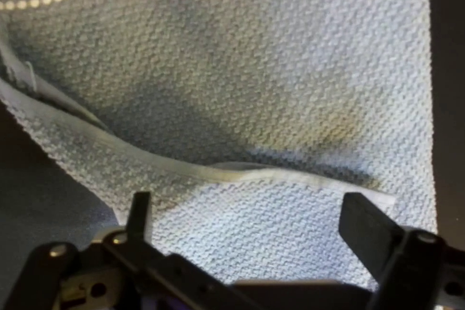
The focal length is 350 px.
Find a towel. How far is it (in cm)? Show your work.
Position in the image: (239, 106)
Edge pixels: (38, 143), (431, 143)
Size in pixels = 431 - 38 = 393 px
True size ≈ 21.0 cm
Depth = focal length · true size / size in pixels = 350 · 21.0 / 393 = 18.7 cm
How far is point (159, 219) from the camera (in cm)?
18.6
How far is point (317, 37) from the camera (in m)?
0.171
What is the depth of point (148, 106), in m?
0.178
